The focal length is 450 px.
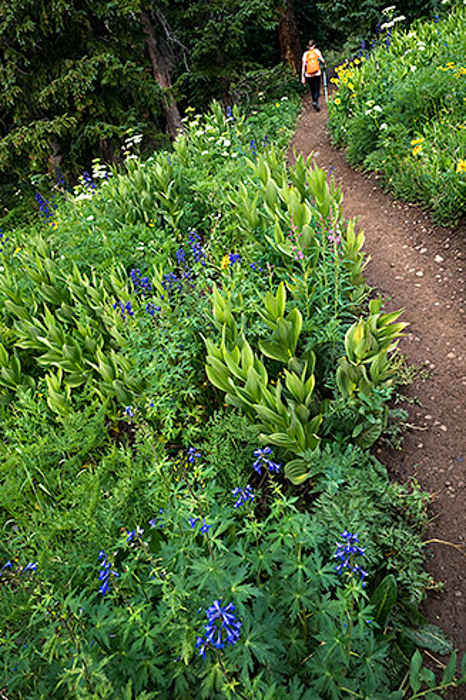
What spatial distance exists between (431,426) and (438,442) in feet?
0.41

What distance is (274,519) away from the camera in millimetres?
2479

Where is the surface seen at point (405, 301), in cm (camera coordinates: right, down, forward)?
(154, -44, 397)

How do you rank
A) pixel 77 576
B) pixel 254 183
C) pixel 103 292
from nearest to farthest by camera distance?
pixel 77 576 → pixel 103 292 → pixel 254 183

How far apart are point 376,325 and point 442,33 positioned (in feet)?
20.3

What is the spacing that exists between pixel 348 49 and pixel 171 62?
4524mm

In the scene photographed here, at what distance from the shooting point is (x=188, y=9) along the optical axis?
10146 mm

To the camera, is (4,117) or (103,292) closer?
(103,292)

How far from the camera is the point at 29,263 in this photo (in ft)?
15.5

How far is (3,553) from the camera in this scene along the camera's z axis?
2.76 m

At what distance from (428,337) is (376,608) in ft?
7.08

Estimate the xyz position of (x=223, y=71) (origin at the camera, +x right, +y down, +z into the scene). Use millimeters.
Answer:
(-245, -6906, 10906)

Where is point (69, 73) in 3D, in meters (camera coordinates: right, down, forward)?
(-3.27, -5.53, 8.91)

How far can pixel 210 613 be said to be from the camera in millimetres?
1356

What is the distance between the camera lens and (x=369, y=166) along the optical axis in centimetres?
576

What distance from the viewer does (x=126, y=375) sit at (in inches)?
122

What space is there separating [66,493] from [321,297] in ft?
6.54

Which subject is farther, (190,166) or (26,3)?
(26,3)

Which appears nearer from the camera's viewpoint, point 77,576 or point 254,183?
point 77,576

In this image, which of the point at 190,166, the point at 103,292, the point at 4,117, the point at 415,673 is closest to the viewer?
the point at 415,673

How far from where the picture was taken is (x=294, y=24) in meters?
12.3

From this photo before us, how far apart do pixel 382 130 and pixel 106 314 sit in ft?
14.4

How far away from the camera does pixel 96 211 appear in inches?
207
